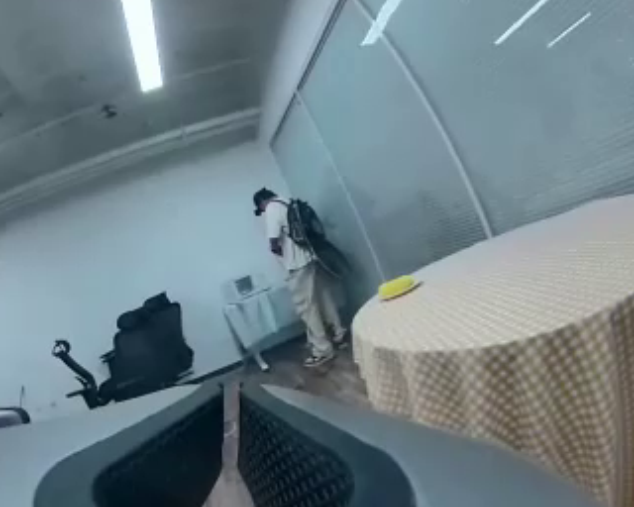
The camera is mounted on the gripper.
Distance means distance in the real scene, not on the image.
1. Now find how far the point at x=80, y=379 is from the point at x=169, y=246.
1.7 m
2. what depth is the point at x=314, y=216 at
2.9 m
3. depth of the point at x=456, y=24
1.2 m
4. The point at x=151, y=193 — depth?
3.2 m
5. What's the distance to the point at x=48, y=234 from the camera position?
2.6 m
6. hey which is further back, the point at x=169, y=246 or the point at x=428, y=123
the point at x=169, y=246
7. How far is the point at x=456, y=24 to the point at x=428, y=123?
0.5 m
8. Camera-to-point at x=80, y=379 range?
2.2 m
